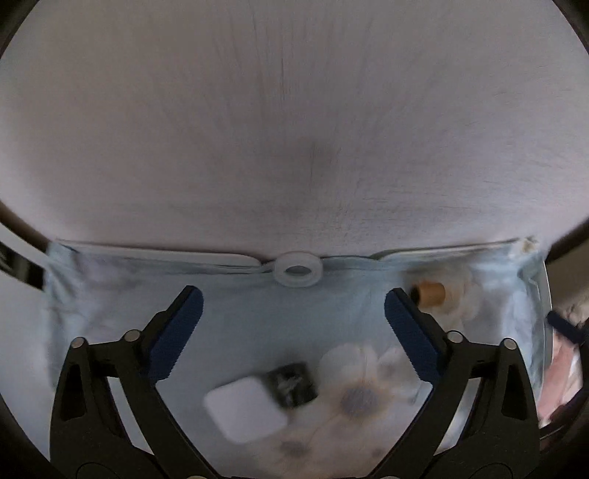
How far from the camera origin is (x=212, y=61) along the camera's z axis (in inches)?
2.35

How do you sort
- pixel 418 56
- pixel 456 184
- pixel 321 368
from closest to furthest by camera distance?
pixel 418 56
pixel 456 184
pixel 321 368

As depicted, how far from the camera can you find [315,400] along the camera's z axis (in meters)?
0.147

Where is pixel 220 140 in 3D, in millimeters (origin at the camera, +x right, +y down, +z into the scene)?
(-34, -41, 93)

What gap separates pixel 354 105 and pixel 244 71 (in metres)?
0.044

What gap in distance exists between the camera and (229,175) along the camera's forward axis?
11.3 centimetres

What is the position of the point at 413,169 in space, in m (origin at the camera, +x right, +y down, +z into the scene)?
(0.064, -0.033, 0.107)

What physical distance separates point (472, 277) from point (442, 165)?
0.161m

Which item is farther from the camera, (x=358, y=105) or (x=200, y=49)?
(x=358, y=105)

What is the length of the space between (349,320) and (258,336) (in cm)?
7.8

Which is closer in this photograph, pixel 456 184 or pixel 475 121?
pixel 475 121

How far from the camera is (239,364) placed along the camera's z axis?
0.159 metres

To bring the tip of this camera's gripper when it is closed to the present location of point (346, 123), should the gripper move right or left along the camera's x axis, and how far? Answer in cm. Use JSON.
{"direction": "right", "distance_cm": 2.2}

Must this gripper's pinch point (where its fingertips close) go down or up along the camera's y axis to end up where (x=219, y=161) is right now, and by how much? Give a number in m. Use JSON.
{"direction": "up", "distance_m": 0.069}

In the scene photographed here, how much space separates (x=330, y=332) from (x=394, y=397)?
0.295 feet

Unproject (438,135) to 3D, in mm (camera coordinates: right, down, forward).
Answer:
(69, -46, 85)

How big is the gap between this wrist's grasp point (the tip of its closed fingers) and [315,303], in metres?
0.062

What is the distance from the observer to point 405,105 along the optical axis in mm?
75

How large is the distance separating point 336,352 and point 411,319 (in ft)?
0.351

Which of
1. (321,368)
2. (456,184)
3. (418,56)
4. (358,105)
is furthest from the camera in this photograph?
(321,368)

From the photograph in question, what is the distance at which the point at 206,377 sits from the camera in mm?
152

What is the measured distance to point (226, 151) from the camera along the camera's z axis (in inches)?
3.87

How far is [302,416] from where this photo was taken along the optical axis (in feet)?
0.458

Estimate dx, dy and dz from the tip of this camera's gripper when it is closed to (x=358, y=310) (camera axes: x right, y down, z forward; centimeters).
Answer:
(5.5, 3.3, 5.1)

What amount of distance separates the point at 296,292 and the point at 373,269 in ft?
0.240

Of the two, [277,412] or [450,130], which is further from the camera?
[277,412]

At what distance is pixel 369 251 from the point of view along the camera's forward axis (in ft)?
0.623
